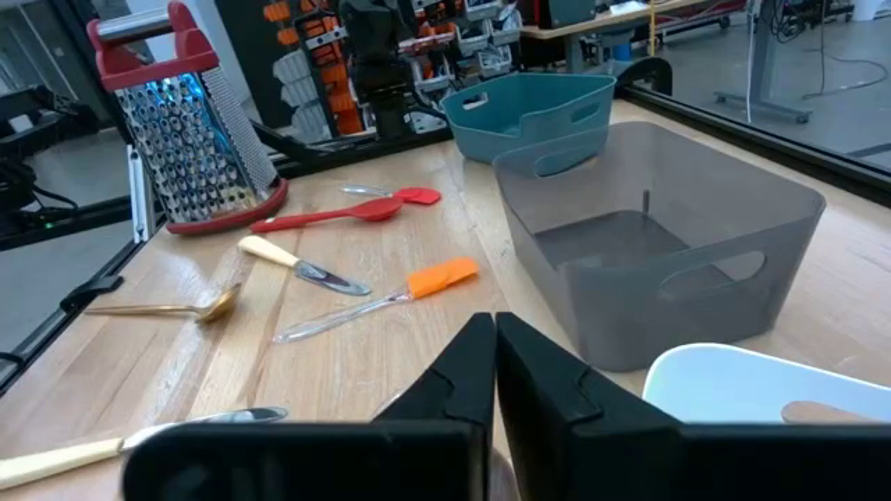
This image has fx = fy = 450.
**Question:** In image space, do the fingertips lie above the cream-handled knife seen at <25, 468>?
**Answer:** yes

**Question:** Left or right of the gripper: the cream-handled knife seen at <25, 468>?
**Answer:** left

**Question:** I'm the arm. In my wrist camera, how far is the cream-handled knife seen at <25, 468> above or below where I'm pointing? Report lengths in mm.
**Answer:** down 169 mm

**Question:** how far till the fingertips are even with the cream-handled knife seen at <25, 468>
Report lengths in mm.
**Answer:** ~120 mm

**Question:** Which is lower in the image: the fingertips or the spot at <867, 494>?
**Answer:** the spot at <867, 494>

